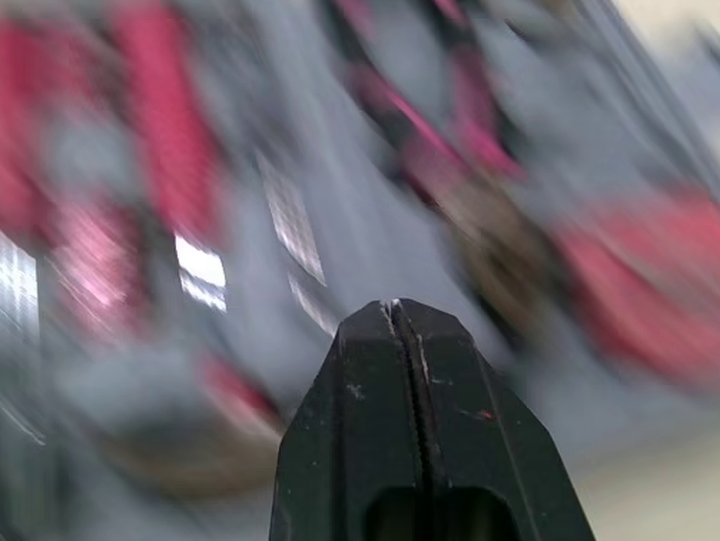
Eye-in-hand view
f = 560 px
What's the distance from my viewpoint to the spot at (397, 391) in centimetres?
The camera is 6.7 cm from the spot at (397, 391).
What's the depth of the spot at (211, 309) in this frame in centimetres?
I'd say 15.8 cm.
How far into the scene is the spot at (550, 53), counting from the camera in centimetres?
It's roughly 22.1 cm from the lens.
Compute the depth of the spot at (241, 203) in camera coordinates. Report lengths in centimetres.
17.4 cm.
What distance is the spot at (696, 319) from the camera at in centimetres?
Close to 16.1 cm.
